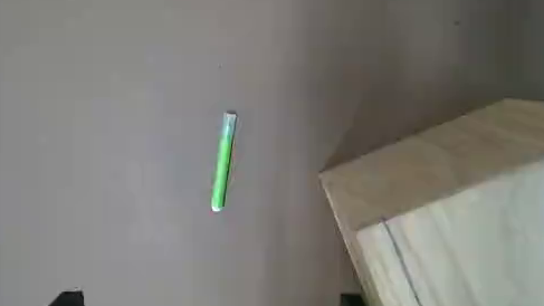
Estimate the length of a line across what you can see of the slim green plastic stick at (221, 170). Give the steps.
Physical size ≈ 13.5 cm
Opposite edges: (216, 211), (230, 113)
Apparent size = √((230 − 216)² + (211 − 113)²) = 99 px
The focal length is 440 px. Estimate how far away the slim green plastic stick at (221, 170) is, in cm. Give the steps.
Distance from the camera = focal length × physical size / apparent size = 440 × 13.5 / 99 = 60.0 cm
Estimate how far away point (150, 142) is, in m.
0.577
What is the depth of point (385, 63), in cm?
54.7
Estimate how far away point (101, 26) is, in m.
0.549
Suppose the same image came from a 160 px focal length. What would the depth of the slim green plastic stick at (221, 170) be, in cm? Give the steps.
Distance from the camera = focal length × physical size / apparent size = 160 × 13.5 / 99 = 21.8 cm
